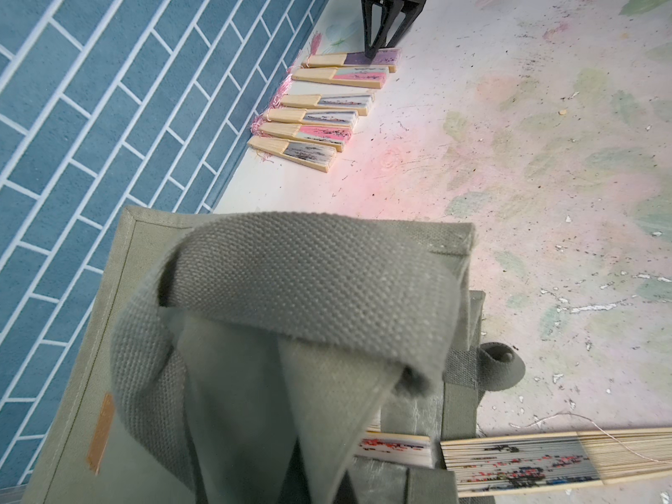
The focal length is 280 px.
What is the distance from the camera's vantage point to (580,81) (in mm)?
364

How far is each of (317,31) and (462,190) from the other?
0.487 m

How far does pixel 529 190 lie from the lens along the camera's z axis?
337 mm

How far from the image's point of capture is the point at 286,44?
23.70 inches

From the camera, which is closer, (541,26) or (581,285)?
(581,285)

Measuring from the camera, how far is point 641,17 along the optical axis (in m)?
0.368

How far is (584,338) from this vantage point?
0.887 feet

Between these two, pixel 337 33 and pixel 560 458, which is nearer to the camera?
pixel 560 458

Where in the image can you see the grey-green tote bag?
[140,348]

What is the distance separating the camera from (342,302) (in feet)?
0.209

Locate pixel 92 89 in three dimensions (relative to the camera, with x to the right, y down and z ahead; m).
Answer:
(-0.333, -0.207, 0.377)

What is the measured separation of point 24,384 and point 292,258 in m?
0.596

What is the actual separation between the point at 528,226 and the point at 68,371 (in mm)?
693

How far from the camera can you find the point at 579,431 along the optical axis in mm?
246

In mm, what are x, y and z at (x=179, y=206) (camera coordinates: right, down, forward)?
(-290, -77, 506)

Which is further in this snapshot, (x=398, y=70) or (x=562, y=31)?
(x=398, y=70)

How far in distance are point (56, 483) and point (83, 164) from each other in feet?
1.338

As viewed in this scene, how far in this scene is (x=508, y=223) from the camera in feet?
1.087
